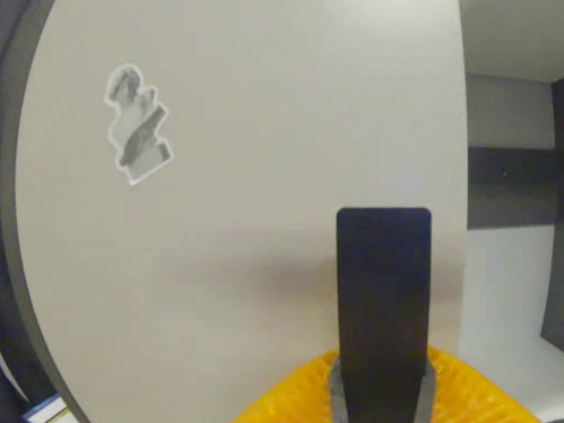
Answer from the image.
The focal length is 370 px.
(1) Please tell me the depth of the surface at (492, 179) as seen from the camera.
Solution: 418mm
(2) Camera-to-surface at (444, 137) range?
Solution: 134mm
(3) I'd like the distance from the camera to the handle at (383, 325).
Solution: 115mm
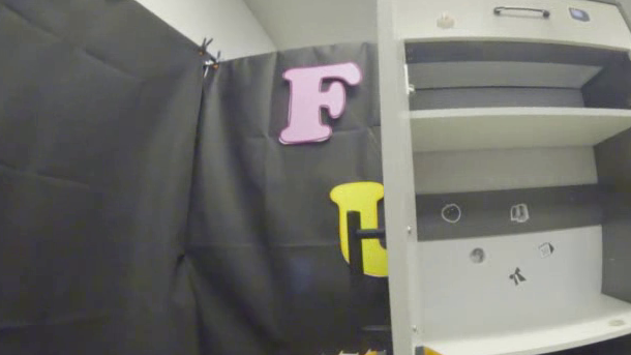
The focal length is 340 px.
(4) Please tell me the depth of the surface at (157, 87) as seen from the camera.
Solution: 978mm
(5) Camera-to-surface at (253, 119) range?
Solution: 1155mm
(6) I'd like the distance from the camera to the grey shoe cabinet at (514, 13).
Solution: 474mm
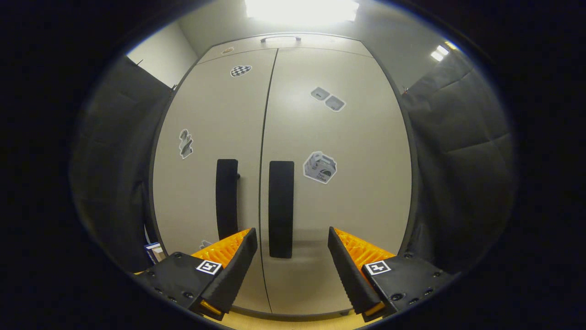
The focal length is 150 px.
(7) Please tell me the depth of the shoe cabinet at (284, 137) as seen from the camera.
Solution: 216mm
(8) Camera-to-surface at (321, 271) range?
Solution: 187mm
(9) I'd like the distance from the camera to the surface at (271, 251).
Solution: 171mm
